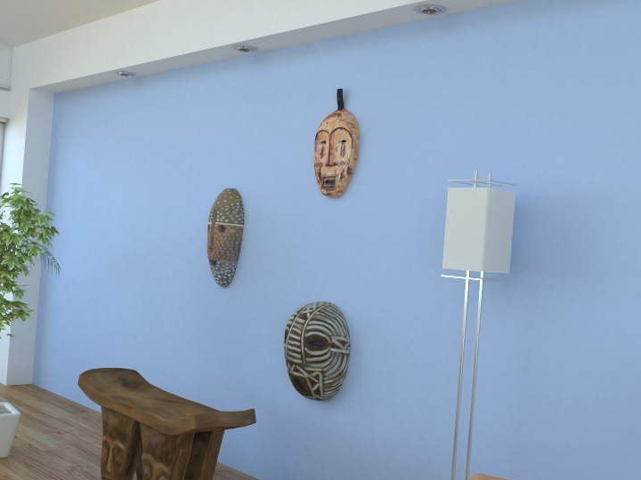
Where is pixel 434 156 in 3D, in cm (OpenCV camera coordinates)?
(47, -35, 332)

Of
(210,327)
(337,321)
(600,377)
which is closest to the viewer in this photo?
(600,377)

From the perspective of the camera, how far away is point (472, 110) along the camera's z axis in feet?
10.5

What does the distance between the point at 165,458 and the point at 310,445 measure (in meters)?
0.75

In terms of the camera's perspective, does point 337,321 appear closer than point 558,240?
No

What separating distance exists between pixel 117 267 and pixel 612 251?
129 inches

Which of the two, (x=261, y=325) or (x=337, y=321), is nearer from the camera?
(x=337, y=321)

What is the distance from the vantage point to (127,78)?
512cm

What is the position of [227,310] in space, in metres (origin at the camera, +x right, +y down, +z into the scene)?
(-0.50, 0.38, 4.24)

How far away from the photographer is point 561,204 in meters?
2.90

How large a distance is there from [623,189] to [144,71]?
123 inches

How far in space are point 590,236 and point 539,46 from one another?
75 cm

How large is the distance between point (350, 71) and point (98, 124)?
7.77ft

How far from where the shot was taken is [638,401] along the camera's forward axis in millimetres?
2660

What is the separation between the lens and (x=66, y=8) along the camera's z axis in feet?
16.5

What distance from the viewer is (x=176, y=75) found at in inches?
186

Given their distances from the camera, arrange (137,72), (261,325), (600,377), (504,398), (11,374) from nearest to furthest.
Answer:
1. (600,377)
2. (504,398)
3. (261,325)
4. (137,72)
5. (11,374)

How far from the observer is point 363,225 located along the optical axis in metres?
3.58

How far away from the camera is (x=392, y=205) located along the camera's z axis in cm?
346

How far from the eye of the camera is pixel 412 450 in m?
3.30

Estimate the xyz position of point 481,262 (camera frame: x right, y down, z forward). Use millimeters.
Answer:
(569, 81, 2829)

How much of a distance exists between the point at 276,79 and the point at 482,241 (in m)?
1.69
